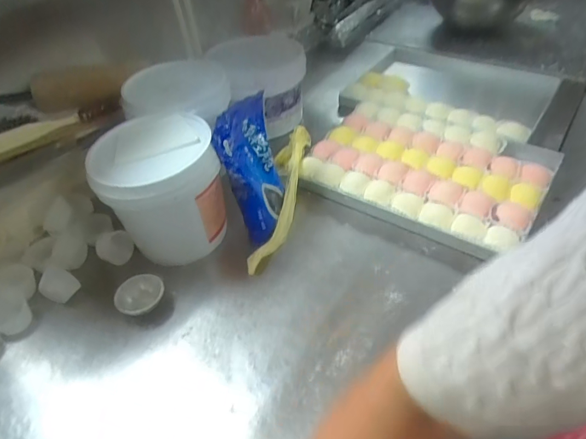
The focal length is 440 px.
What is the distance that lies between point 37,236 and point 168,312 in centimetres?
28.4

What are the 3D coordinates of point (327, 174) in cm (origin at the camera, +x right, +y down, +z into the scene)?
(6.5, -8.5, 83.8)

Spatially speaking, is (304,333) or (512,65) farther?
(512,65)

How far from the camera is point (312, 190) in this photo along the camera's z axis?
2.658ft

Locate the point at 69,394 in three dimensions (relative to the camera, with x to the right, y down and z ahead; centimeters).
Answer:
(-30.2, 23.7, 59.5)

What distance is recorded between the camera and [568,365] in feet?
0.70

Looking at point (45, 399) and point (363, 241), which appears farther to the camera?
point (363, 241)

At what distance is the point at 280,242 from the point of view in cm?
75.1

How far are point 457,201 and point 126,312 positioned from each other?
1.791 ft

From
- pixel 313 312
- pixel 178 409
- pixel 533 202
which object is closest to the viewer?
pixel 178 409

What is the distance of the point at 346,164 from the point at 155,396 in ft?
1.69

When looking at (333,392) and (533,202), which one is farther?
(533,202)

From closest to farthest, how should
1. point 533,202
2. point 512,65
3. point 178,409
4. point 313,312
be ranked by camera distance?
1. point 178,409
2. point 313,312
3. point 533,202
4. point 512,65

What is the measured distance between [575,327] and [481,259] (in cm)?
51.2

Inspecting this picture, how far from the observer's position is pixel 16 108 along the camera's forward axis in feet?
2.91

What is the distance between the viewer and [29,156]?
0.82 meters

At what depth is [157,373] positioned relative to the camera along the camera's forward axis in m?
0.62

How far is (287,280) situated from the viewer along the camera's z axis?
693 millimetres

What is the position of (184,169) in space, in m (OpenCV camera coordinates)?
(-0.150, -0.068, 0.605)

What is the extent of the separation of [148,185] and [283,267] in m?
0.25

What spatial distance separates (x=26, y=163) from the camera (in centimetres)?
81.7

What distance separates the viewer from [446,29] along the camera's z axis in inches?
41.80

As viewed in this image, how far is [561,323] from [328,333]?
43.8 centimetres
